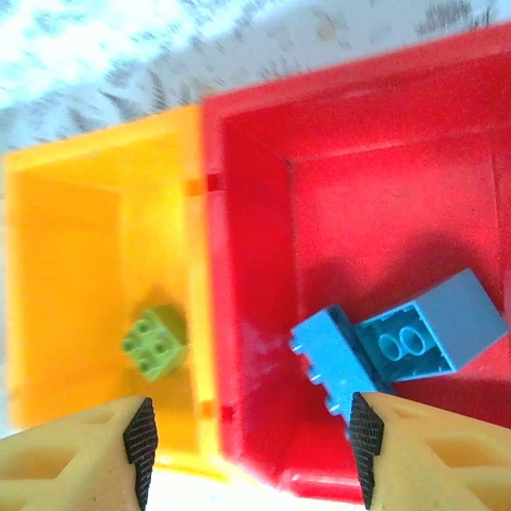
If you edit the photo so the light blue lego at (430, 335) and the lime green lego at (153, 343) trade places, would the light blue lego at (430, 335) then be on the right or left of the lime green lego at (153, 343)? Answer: left
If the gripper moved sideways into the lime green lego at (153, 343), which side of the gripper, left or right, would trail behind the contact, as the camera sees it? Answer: right
